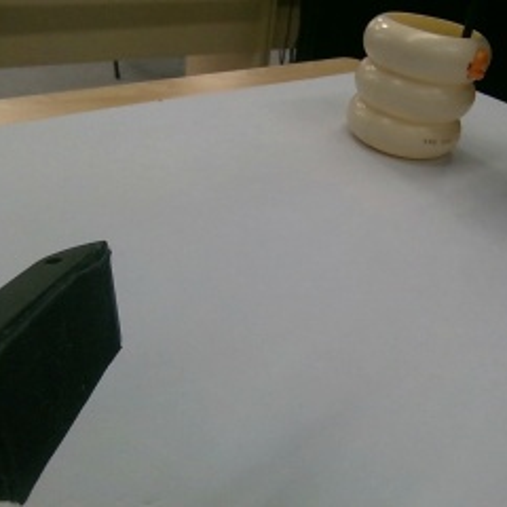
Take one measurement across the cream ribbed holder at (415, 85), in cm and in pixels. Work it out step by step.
Real span ~ 10.0 cm
Edges: (355, 73), (474, 100)
Span in the image = sqrt((474 - 355)**2 + (100 - 73)**2) = 122 px
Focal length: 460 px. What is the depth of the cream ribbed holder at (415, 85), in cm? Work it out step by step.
Distance = focal length * real span / span in the image = 460 * 10.0 / 122 = 37.7 cm
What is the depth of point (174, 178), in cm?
31.2
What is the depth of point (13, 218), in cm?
25.3
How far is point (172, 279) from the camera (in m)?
0.235
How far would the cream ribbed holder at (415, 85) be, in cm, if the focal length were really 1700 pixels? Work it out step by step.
Distance = focal length * real span / span in the image = 1700 * 10.0 / 122 = 139.3 cm
